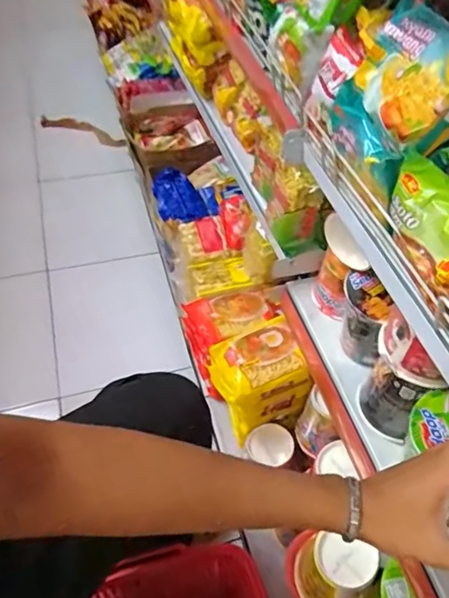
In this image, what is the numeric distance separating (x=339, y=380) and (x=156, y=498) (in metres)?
0.323

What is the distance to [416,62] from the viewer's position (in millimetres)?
403

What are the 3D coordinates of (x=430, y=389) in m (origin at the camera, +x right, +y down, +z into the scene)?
(0.228, 0.100, 0.525)

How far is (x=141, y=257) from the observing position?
1441mm

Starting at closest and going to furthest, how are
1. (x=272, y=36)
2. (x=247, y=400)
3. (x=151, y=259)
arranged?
(x=272, y=36)
(x=247, y=400)
(x=151, y=259)

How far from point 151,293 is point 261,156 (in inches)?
32.57

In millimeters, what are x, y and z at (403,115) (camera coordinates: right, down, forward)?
(150, -152, 406)

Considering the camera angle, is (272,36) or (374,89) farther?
(272,36)

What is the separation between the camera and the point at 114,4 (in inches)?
74.35

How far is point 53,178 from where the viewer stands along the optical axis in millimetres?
1635

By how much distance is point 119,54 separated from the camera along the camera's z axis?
180.9cm

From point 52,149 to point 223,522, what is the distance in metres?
1.579

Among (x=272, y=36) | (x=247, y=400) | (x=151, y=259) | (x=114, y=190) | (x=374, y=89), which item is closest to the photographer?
(x=374, y=89)

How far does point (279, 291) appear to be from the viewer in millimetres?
789

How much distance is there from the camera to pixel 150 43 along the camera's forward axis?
70.21 inches

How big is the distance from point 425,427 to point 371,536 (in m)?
0.152

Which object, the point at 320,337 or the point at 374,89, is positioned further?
the point at 320,337

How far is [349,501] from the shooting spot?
0.396 meters

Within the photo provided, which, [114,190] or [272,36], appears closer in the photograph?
[272,36]

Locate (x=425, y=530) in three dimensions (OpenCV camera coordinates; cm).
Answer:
(16.3, 18.6, 37.9)

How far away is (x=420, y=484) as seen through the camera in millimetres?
392

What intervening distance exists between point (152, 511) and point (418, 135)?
0.361 meters

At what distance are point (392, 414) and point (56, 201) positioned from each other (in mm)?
1373
